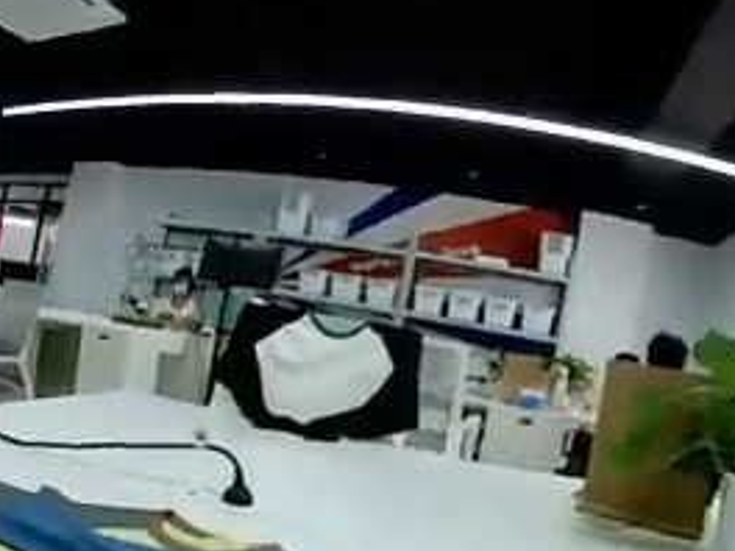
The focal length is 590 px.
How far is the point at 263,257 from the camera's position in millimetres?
4200

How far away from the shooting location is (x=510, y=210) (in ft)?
18.14

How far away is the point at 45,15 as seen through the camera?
2.95 m

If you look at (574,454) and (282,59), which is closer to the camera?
(574,454)

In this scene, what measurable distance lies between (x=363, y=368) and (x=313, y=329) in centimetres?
16.5

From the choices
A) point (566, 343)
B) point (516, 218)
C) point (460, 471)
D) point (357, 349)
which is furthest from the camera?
point (516, 218)

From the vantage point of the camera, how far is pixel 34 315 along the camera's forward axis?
8.022 feet

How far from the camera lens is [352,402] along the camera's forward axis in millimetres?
1247

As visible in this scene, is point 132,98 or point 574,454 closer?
point 574,454

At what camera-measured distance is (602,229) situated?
17.191 ft

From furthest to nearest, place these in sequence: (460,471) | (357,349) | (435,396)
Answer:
(435,396) > (357,349) > (460,471)

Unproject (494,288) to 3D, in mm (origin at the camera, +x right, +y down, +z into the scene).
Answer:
(1155, 103, 5300)

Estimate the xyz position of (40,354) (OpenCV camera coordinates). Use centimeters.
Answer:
(-257.9, 50.6, 407.1)

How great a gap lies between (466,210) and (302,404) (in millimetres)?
4611

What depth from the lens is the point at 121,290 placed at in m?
6.06

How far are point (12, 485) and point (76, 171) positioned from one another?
22.795 feet

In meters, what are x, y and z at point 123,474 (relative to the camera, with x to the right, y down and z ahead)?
(-0.307, 0.232, 0.651)

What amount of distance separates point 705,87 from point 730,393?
10.216 feet

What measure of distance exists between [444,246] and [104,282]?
12.175ft

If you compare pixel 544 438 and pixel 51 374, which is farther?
pixel 51 374

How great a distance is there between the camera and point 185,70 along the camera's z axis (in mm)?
4330

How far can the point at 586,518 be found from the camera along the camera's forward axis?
30.81 inches

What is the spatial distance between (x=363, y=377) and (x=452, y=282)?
418.7 centimetres
